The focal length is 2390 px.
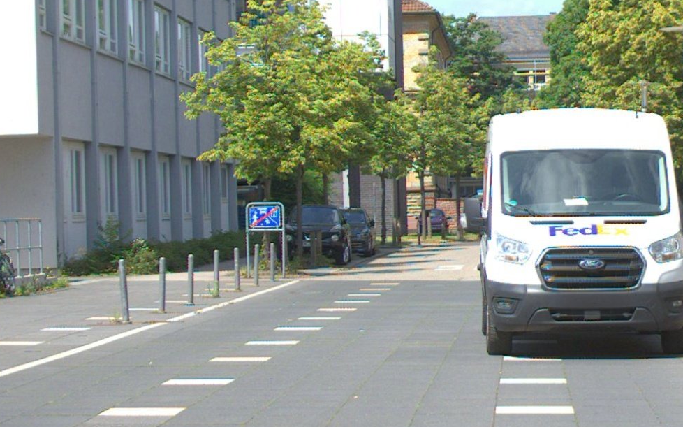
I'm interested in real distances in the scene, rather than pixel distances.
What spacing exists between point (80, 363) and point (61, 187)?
1264 inches

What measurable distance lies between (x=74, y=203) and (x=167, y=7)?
14878 millimetres

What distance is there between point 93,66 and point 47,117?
4.22 meters

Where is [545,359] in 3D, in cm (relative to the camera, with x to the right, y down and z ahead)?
(192, 137, 2248)

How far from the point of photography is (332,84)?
170 ft

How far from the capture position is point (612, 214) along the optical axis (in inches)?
905

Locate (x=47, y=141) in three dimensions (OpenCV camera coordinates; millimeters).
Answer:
(-6561, -1594, 53890)

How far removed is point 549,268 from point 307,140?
28890mm

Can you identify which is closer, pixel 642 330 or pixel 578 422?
pixel 578 422

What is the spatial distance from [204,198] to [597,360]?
54035mm

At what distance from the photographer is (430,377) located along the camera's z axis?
20.2 metres

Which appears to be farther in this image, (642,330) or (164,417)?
(642,330)

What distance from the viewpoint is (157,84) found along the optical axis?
214 ft

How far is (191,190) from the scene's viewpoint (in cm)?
7218

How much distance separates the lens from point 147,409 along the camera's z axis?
1718 cm

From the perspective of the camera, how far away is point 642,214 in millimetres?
22968

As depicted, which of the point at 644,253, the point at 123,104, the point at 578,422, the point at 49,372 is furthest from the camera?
the point at 123,104

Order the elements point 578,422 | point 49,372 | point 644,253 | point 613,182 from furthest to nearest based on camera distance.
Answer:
point 613,182 > point 644,253 > point 49,372 > point 578,422

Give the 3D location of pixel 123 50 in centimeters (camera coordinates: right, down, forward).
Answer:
(-543, -402, 6005)

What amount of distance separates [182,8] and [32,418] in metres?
54.6

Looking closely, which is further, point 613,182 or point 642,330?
point 613,182

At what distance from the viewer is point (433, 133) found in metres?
76.6

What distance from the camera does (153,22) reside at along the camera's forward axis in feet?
216
